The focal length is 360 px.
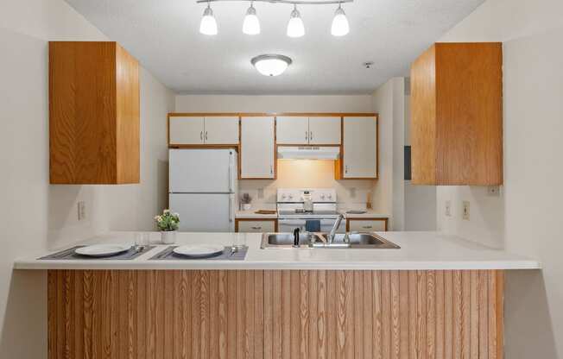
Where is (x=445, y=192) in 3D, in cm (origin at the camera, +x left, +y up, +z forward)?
(-118, -9, 257)

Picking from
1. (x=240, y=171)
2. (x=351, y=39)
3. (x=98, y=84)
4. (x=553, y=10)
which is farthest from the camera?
(x=240, y=171)

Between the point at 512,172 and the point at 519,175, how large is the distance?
0.06m

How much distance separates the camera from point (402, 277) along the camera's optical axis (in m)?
1.96

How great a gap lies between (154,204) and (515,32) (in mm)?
3535

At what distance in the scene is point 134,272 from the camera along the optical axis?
6.43 feet

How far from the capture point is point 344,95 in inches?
185

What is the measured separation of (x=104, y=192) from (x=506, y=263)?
259cm

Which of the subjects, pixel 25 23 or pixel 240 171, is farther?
pixel 240 171

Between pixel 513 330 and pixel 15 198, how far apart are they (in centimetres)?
259

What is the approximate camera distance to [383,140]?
165 inches

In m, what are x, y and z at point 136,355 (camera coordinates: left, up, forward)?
(0.79, -0.97, 1.95)

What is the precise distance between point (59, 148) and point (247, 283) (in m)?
1.27

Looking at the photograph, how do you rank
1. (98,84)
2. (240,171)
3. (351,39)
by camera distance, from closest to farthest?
(98,84), (351,39), (240,171)

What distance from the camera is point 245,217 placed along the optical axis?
4125 millimetres

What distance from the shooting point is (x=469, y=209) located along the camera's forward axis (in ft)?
7.43

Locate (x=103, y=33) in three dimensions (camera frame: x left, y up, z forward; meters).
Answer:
(1.35, 1.11, 2.71)

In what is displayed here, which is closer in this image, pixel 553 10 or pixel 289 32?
pixel 553 10

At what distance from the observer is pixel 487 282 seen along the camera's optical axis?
196 cm

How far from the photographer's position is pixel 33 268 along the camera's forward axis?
5.63 ft

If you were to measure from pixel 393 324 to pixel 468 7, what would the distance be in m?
2.00

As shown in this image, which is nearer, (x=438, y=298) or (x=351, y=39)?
(x=438, y=298)

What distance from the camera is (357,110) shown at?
469cm
